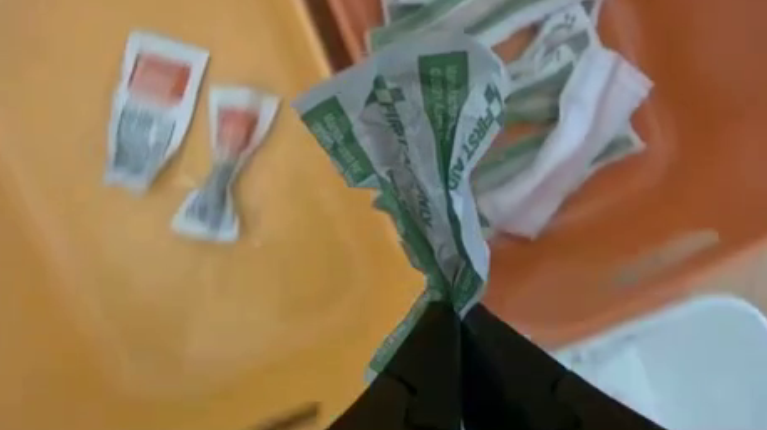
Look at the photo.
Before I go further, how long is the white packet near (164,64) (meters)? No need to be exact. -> 0.06
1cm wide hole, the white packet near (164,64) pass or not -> Nope.
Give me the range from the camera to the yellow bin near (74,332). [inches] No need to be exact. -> 8
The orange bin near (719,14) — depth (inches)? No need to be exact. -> 8
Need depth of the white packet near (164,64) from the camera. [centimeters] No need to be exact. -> 21
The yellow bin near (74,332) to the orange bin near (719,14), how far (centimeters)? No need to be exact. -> 27
